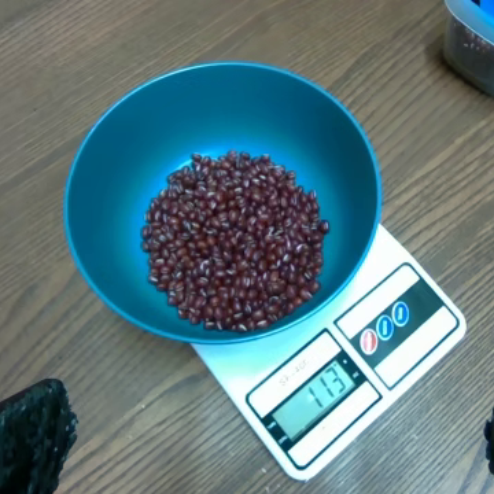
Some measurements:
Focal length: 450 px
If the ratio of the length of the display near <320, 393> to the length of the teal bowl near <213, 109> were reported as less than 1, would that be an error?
no
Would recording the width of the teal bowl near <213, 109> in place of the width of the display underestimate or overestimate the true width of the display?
overestimate
